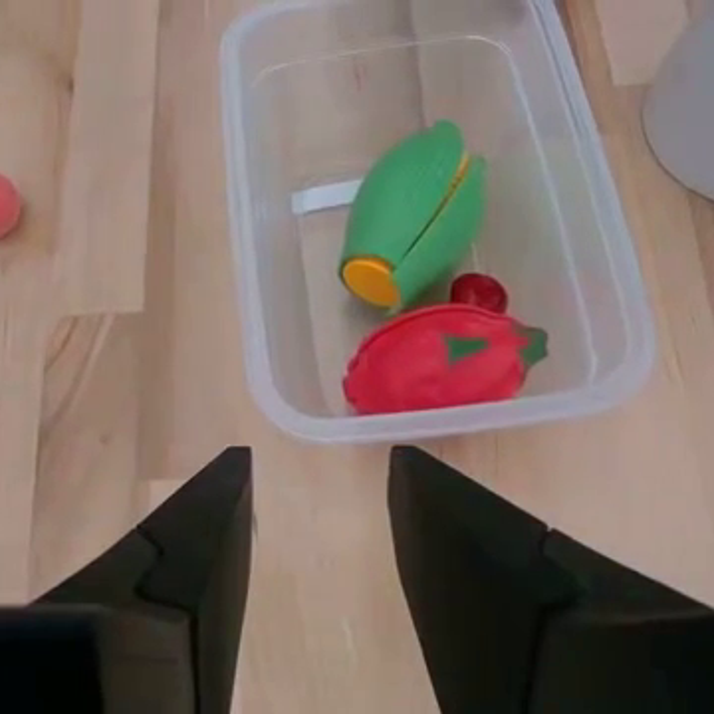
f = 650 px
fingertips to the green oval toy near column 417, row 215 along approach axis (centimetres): 15.6
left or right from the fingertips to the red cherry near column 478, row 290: right
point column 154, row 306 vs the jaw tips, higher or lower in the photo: higher
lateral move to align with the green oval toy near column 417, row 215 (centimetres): right by 4.5
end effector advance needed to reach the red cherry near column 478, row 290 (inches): 6.2
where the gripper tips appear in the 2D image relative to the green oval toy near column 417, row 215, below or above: below
